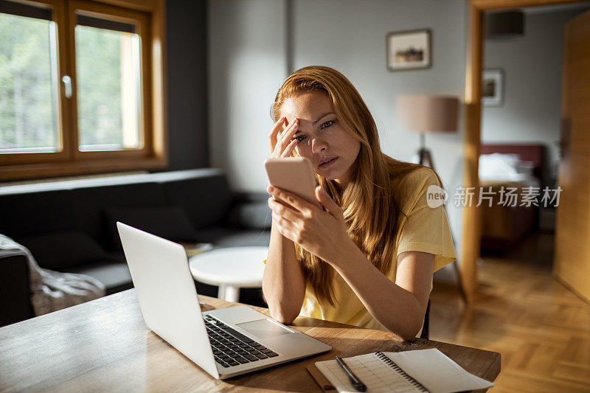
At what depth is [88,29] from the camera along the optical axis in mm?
3895

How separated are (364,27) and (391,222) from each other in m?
3.19

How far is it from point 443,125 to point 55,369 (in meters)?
3.10

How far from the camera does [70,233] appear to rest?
10.1ft

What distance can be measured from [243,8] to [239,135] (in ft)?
3.58

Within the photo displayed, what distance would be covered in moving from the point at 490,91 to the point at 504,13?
7.10 ft

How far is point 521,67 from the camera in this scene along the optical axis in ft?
22.5

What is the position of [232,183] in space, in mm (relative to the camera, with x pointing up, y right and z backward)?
(114, -569, -4891)

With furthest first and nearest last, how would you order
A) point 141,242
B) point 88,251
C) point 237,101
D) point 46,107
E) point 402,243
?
point 237,101
point 46,107
point 88,251
point 402,243
point 141,242

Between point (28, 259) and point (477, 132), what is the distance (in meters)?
2.91

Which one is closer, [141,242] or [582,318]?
[141,242]

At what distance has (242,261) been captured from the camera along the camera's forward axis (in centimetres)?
265

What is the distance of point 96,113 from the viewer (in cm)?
401

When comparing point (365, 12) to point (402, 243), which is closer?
point (402, 243)

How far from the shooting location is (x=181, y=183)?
403 cm

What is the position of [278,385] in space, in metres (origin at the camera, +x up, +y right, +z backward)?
(-0.31, -0.03, -0.88)

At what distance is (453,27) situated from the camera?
3777mm

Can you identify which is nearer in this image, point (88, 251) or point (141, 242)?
point (141, 242)

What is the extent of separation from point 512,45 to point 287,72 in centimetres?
386

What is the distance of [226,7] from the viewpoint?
4.71 m

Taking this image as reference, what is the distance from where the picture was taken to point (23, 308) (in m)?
2.27

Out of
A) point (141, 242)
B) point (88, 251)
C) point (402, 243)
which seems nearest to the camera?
point (141, 242)

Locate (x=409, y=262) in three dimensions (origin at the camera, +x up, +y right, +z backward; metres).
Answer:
(-0.14, 0.25, -1.17)
